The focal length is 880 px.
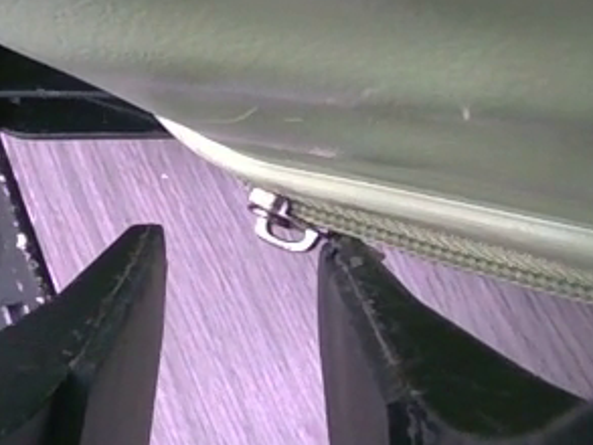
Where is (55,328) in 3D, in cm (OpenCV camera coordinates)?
(-2.7, 1.2, 9.7)

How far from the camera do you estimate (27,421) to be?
67mm

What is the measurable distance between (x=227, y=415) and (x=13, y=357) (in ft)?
0.682

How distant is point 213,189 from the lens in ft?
0.988

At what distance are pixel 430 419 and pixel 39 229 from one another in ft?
0.914

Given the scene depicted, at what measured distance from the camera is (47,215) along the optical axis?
32.6 centimetres

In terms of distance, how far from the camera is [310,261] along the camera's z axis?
28.5 cm

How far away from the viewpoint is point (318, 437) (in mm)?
279

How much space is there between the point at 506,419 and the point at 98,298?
5.3 centimetres

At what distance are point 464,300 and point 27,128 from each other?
136 millimetres

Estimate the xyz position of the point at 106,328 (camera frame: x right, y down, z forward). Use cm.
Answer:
(-2.1, 1.2, 9.7)

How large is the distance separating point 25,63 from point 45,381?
138 millimetres

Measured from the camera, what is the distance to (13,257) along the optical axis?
0.329 meters

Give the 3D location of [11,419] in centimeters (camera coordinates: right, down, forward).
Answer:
(-2.2, 1.5, 6.8)

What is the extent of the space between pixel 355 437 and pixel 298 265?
19.0cm

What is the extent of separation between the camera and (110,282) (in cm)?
11.4

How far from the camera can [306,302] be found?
0.285 m

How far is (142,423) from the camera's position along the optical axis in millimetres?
118
